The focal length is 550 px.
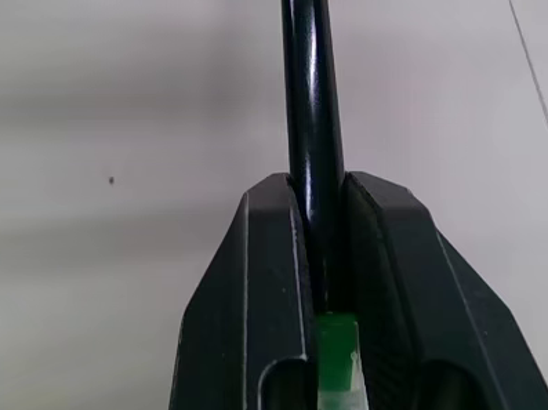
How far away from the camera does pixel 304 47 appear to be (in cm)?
10.0

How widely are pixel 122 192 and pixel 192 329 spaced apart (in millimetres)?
122

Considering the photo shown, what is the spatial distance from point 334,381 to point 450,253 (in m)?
0.032

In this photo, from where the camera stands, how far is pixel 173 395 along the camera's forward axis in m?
0.060

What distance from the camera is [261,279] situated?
0.067m

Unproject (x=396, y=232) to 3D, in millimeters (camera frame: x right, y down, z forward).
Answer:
(16, 3, 73)

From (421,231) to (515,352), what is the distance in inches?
0.69

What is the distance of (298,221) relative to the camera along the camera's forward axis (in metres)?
0.078

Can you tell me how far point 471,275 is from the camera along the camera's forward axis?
0.227ft

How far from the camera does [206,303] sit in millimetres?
66

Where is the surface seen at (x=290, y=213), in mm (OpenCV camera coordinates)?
(2, 1, 77)

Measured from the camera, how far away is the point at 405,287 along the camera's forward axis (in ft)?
0.217

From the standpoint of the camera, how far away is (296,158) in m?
0.096

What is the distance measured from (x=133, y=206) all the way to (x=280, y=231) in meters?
0.115

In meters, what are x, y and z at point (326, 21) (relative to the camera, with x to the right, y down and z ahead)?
(0.010, -0.036, 0.104)

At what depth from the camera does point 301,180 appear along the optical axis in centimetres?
9.4
